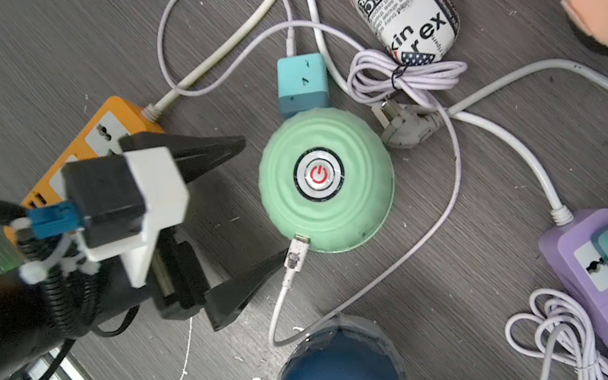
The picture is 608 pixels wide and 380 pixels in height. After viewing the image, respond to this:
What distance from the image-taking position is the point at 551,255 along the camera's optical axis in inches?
9.80

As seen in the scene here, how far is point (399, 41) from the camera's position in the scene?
269mm

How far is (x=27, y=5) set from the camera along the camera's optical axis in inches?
15.74

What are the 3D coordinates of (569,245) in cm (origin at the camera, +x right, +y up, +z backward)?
(19.9, -3.9, -23.5)

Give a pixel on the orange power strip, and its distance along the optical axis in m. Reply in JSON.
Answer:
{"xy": [102, 130], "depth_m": 0.335}

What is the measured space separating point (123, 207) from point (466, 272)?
24.9cm

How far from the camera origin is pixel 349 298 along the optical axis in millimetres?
297

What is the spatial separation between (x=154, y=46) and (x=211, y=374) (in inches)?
11.53

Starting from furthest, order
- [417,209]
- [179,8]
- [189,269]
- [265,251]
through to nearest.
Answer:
[179,8] → [265,251] → [417,209] → [189,269]

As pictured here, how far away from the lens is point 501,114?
0.920ft

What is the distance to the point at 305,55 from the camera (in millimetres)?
297

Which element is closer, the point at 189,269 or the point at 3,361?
the point at 3,361

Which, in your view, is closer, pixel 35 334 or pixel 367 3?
pixel 35 334

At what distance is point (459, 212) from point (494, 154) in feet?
0.177

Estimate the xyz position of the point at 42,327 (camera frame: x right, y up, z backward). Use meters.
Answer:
(-0.144, -0.073, -0.208)

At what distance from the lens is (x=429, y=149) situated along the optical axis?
0.292 meters

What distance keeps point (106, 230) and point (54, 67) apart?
0.289 m

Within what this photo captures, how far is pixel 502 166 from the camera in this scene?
27.6cm
